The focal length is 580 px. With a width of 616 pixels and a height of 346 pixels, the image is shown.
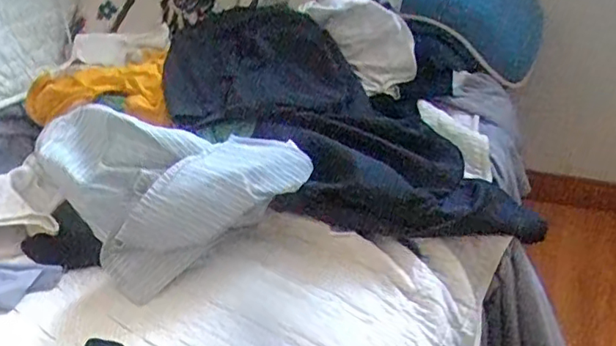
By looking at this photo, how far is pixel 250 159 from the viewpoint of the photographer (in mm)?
638

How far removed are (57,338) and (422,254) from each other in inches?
15.19

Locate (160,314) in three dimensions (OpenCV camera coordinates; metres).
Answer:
(-0.152, 0.147, 0.601)

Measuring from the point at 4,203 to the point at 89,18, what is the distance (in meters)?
0.43

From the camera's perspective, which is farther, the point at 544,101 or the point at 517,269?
the point at 544,101

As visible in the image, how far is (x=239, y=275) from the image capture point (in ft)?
2.07

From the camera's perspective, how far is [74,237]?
0.68 meters

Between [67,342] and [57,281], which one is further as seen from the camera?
[57,281]

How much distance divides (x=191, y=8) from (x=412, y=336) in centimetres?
72.1

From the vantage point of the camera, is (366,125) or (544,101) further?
(544,101)

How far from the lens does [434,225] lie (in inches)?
25.37

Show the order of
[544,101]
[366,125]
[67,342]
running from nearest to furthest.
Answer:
[67,342]
[366,125]
[544,101]

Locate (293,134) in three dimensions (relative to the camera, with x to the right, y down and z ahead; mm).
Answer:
(-18, -48, 726)

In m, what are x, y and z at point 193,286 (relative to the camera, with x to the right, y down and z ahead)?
(-0.124, 0.123, 0.628)

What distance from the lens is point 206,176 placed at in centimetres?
61.2

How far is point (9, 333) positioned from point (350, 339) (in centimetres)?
33.7

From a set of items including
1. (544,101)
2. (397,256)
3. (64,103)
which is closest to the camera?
(397,256)

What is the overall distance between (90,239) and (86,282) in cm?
6.1

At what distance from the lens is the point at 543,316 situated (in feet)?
2.33

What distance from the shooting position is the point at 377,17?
859mm

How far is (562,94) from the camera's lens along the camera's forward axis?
901 mm

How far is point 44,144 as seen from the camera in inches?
28.07

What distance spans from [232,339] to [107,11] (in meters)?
0.69
